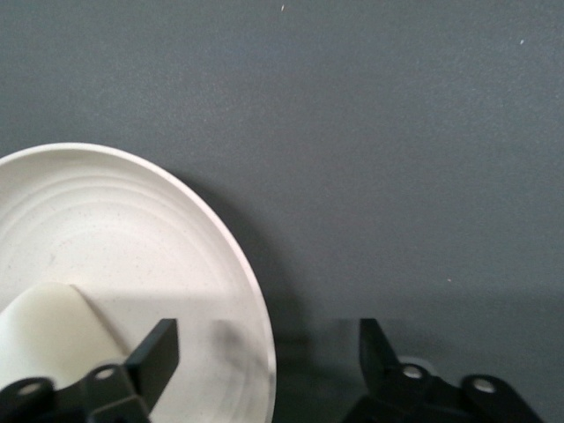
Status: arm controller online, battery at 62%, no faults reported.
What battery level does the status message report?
The battery level is reported as 62%.

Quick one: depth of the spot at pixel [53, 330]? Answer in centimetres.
16.0

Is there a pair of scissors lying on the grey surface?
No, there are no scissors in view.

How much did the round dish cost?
Can't tell from the photo

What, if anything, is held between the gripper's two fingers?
Nothing

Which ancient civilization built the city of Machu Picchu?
Machu Picchu was built by the Inca.

